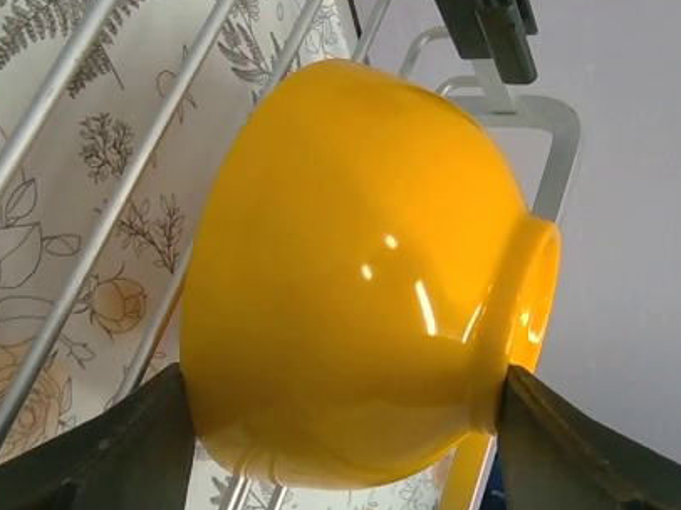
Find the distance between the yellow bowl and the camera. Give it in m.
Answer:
0.119 m.
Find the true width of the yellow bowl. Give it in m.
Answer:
0.064 m.
